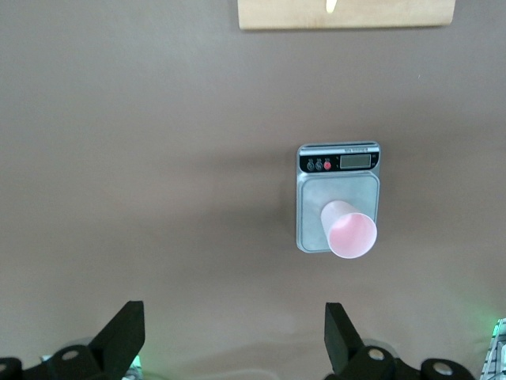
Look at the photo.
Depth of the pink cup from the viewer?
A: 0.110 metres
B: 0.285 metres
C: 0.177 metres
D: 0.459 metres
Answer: D
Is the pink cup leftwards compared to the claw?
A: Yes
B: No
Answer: B
